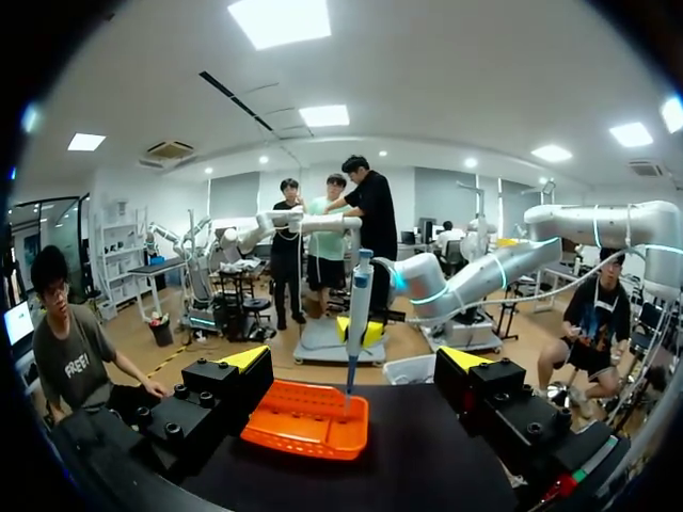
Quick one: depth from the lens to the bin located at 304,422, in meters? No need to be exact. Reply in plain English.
Its depth is about 0.4 meters.
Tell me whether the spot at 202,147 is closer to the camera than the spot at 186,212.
Yes
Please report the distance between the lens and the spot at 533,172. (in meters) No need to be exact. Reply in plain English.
Estimated at 3.4 meters.
